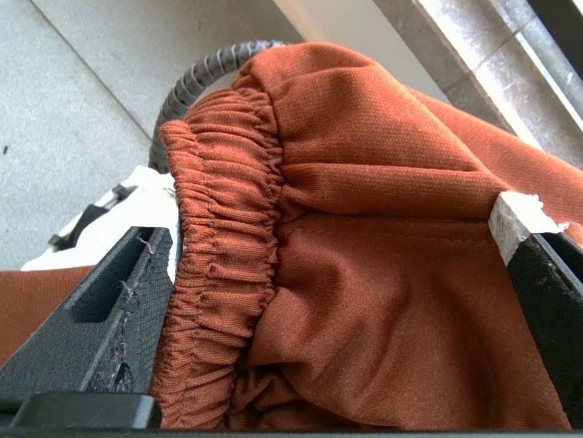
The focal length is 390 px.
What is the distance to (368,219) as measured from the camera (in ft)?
0.417

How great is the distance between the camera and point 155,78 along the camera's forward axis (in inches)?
21.23

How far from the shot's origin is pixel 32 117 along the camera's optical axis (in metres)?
0.502

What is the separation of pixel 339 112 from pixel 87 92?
0.499m

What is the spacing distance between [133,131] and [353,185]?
0.479 metres

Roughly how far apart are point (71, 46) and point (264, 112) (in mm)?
512

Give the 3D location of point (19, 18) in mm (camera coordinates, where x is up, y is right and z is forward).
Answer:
(252, -342, 509)

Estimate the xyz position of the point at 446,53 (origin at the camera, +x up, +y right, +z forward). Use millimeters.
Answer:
(166, 156, 387)

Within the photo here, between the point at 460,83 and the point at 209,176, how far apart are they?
359mm

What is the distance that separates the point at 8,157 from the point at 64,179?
0.221ft

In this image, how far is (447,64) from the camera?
393 mm

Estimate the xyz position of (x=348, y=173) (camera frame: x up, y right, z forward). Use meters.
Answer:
(0.014, 0.018, 0.120)

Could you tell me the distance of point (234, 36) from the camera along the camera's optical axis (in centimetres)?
56.7

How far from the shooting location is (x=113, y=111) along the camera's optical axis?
52.4 centimetres

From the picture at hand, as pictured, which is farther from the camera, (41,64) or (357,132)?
(41,64)

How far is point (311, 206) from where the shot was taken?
0.126m

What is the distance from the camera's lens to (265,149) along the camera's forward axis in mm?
129

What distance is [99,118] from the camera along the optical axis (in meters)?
0.520

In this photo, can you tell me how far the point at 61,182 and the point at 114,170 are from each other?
0.063 m

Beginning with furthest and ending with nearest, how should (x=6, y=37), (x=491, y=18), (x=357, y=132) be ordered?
(x=6, y=37)
(x=491, y=18)
(x=357, y=132)

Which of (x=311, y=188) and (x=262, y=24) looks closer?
(x=311, y=188)

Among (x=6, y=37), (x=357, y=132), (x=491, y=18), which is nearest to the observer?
(x=357, y=132)
